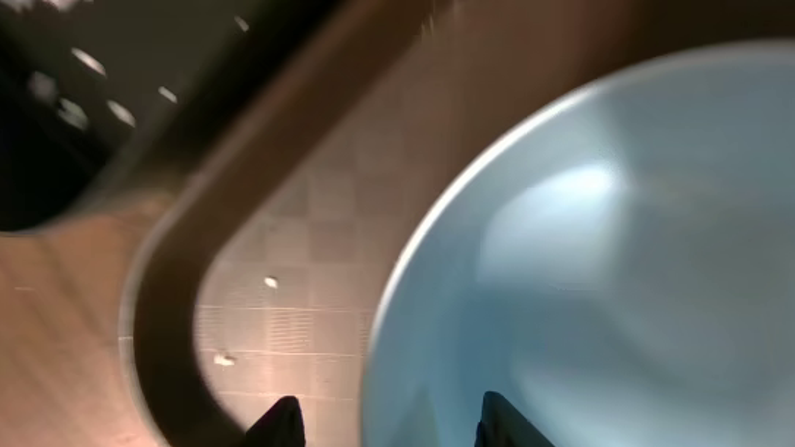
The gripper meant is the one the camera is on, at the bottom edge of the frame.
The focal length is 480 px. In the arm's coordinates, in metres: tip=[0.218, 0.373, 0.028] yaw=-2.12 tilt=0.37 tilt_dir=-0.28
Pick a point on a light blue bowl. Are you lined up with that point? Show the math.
Light blue bowl: at (622, 286)
Spot straight below the gripper: (395, 381)
Error right in the picture ~ 0.056 m
Error up in the picture ~ 0.027 m
Picture right, in the arm's axes = (cos(yaw), sin(yaw)) = (cos(-2.12), sin(-2.12)) = (-0.522, -0.853)
Picture up, in the arm's axes = (-sin(yaw), cos(yaw)) = (0.853, -0.522)
Move = error right * picture right + error up * picture up = 0.056 * (-0.522, -0.853) + 0.027 * (0.853, -0.522) = (-0.006, -0.062) m
Target = tip + move = (0.218, 0.373) + (-0.006, -0.062) = (0.212, 0.311) m
Distance to move = sqrt((-0.006)**2 + (-0.062)**2) = 0.062 m
Lined up (within 0.02 m)? 0.062 >= 0.02, so no
